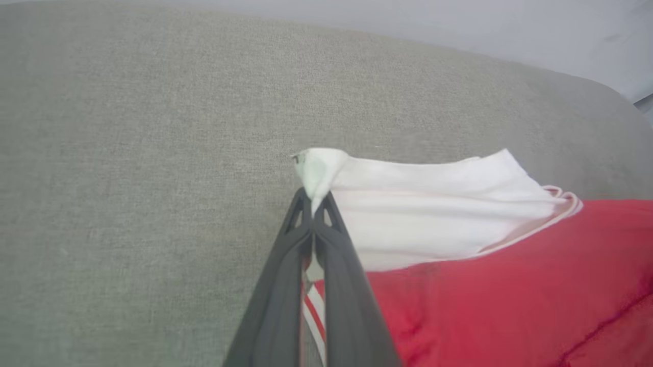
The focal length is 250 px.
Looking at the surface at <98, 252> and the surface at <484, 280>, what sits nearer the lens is the surface at <98, 252>.
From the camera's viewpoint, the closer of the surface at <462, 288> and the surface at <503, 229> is the surface at <462, 288>.
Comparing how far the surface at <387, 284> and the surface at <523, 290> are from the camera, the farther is the surface at <523, 290>.
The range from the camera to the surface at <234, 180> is 195 millimeters.
